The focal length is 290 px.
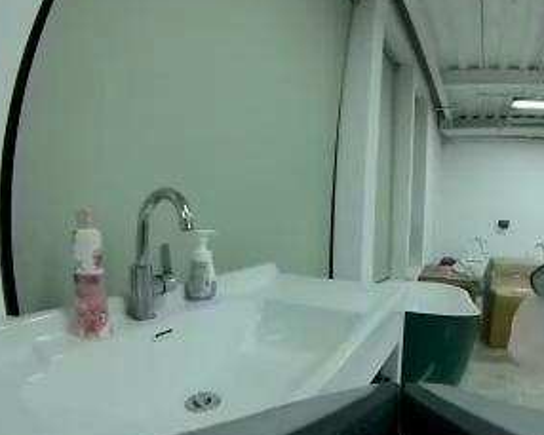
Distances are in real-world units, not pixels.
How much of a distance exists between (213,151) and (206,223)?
0.24 meters

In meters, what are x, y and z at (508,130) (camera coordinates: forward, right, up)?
(3.178, 3.311, 1.443)

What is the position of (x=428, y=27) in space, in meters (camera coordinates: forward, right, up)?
(2.195, 1.285, 1.864)

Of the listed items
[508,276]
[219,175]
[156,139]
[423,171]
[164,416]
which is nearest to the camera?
[164,416]

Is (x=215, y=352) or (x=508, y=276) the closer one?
(x=215, y=352)

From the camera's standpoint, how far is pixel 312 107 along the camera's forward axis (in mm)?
1498

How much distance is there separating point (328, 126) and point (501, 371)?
1968 millimetres

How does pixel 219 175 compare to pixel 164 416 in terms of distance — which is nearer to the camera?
pixel 164 416

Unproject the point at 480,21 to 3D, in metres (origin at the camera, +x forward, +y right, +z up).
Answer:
(1.914, 1.684, 1.916)

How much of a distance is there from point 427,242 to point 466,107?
2199 millimetres

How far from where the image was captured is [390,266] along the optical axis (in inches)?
98.53

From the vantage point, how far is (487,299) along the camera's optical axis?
1.86 m

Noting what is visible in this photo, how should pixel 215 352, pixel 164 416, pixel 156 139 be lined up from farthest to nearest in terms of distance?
1. pixel 156 139
2. pixel 215 352
3. pixel 164 416

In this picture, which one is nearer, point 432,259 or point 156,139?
point 156,139

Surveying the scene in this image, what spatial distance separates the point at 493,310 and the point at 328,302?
6.047 ft

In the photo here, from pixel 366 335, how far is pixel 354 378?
0.08 m

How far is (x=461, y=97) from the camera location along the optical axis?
3.24 meters

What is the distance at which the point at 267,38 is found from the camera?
46.89 inches

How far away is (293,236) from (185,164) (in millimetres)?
636

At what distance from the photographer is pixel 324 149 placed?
161.5cm

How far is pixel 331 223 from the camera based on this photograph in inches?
70.41

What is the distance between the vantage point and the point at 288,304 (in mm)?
767

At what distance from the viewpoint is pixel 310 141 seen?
1.50 meters
